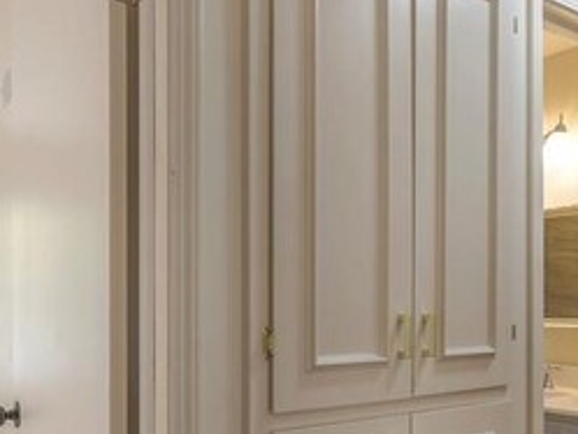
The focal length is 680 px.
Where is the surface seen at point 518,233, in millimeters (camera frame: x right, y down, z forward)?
(613, 50, 1815)

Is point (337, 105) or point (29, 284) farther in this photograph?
point (29, 284)

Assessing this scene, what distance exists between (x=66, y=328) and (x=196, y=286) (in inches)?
19.1

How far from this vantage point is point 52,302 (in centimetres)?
166

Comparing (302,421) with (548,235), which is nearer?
(302,421)

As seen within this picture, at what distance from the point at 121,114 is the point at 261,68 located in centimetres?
30

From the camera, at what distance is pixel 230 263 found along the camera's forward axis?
129cm

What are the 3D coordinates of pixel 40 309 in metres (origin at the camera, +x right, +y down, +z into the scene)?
(-0.63, 0.24, 1.74)

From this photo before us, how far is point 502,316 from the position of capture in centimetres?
174

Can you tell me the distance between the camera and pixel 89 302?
1.44 metres

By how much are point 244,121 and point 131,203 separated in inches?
11.5

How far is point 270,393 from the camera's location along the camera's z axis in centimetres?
130

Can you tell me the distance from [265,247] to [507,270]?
0.76 m

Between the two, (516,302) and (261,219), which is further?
(516,302)

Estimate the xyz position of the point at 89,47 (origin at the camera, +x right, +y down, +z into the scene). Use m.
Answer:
(-0.43, -0.35, 1.53)

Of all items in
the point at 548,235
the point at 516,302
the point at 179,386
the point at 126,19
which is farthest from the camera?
the point at 548,235

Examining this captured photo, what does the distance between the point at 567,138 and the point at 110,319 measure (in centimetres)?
268

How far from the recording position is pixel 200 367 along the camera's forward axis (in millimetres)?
1226

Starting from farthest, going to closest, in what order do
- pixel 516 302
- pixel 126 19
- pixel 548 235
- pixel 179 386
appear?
pixel 548 235 → pixel 516 302 → pixel 126 19 → pixel 179 386

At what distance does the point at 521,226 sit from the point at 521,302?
205 millimetres

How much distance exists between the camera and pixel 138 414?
1345mm

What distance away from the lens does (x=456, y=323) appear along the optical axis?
1.62 metres

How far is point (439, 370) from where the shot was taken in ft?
5.16
